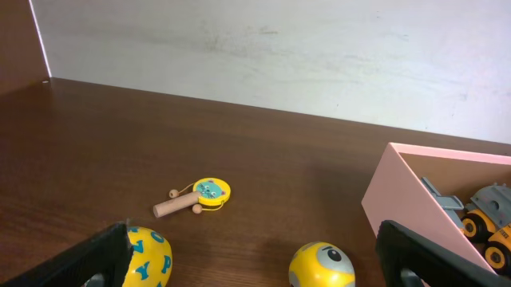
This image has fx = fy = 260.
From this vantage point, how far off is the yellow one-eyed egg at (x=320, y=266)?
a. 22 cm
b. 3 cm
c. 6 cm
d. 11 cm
a.
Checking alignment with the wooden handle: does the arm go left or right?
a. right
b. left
b.
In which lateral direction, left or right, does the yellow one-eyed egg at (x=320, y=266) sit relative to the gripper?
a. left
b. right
b.
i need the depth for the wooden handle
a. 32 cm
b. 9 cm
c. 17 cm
a.
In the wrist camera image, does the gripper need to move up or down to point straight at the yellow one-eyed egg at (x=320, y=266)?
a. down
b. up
a.
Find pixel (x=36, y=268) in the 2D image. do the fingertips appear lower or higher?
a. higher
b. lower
a.
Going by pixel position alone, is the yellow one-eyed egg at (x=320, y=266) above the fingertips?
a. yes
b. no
b.
